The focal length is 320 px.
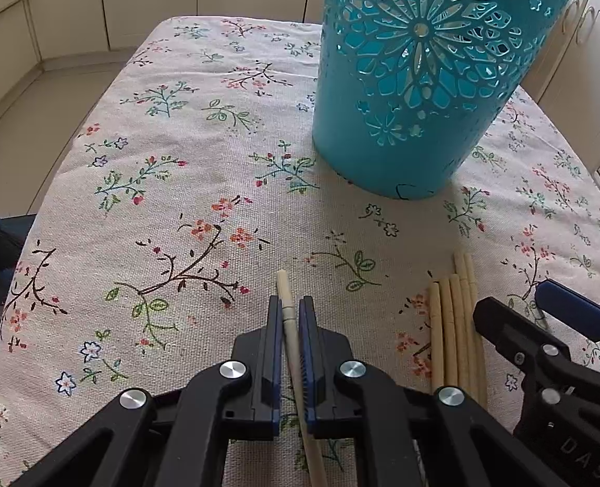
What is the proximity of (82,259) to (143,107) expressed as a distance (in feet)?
0.40

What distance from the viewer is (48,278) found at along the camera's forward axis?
4.50 inches

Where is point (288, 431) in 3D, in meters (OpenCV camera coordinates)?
(-0.003, 0.069, 0.104)

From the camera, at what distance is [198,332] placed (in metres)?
0.12

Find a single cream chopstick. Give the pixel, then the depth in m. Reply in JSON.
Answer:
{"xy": [283, 290], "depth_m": 0.135}

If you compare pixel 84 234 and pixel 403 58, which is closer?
pixel 403 58

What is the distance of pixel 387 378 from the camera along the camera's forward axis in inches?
3.04

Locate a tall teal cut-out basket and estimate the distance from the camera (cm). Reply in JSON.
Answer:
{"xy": [417, 59], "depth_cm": 10.6}

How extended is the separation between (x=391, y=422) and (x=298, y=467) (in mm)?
58

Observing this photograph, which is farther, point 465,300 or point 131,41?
point 131,41

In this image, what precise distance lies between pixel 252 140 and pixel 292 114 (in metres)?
0.04

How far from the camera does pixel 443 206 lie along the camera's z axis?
0.18 metres

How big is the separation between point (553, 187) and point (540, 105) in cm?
84.0

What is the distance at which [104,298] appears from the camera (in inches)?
4.62

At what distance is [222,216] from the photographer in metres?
0.15

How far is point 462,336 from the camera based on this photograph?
0.13 m

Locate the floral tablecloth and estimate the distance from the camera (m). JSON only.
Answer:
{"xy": [182, 199], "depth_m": 0.154}

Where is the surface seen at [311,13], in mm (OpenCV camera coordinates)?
(48, -765, 870)

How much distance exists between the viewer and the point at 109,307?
11.6 centimetres
